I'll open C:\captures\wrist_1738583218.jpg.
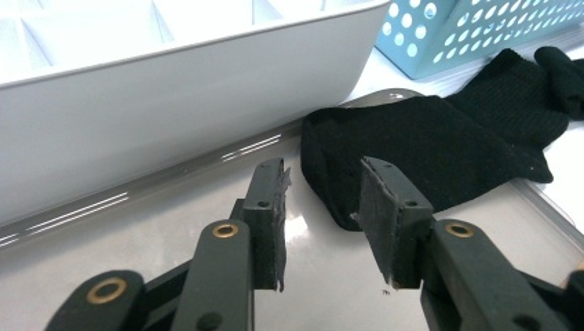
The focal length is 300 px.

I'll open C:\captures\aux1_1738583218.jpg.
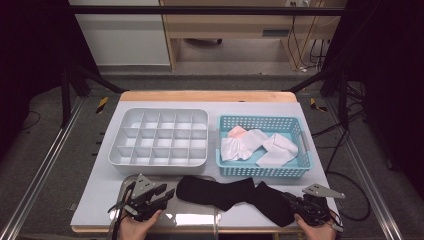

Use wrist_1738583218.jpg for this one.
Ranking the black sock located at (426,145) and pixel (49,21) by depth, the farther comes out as the black sock located at (426,145).
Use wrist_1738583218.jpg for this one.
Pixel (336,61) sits 163 mm from the camera.
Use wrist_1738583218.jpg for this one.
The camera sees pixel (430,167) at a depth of 179 mm.
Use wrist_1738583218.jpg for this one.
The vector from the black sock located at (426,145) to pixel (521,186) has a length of 65 mm.
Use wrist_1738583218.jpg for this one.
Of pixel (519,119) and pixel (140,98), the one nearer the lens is pixel (140,98).
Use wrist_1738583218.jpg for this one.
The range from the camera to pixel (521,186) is 186 mm.
